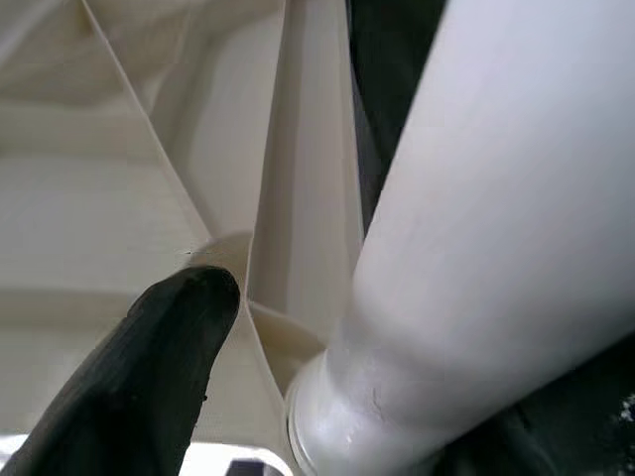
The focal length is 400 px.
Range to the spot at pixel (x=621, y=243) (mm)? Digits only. 57
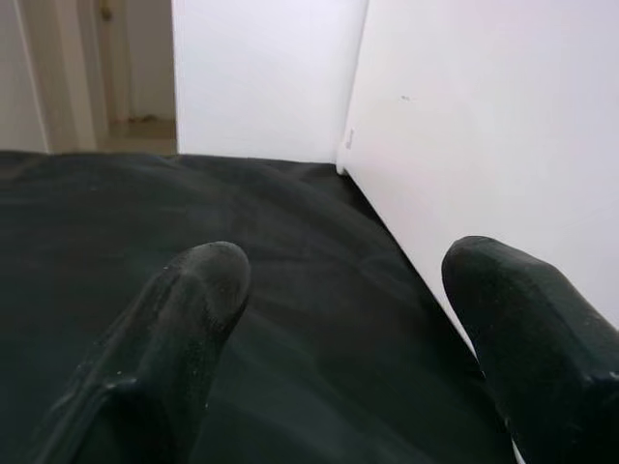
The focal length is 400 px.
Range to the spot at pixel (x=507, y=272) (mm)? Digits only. 77
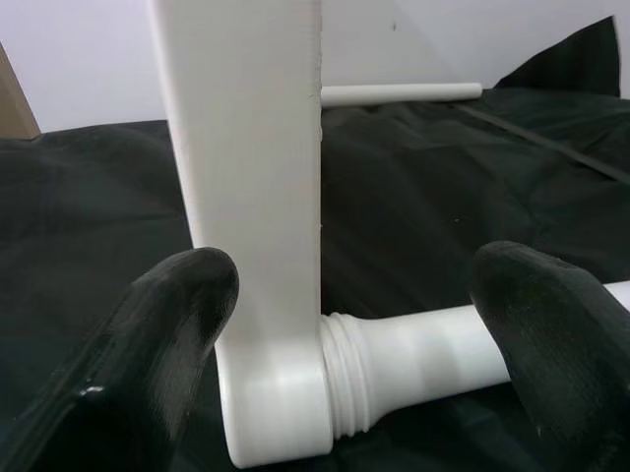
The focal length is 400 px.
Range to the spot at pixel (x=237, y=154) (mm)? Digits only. 110
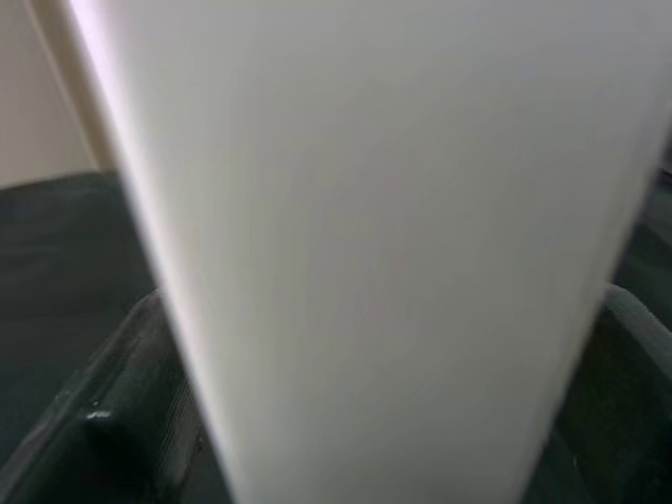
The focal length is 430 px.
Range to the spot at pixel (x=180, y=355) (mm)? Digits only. 65
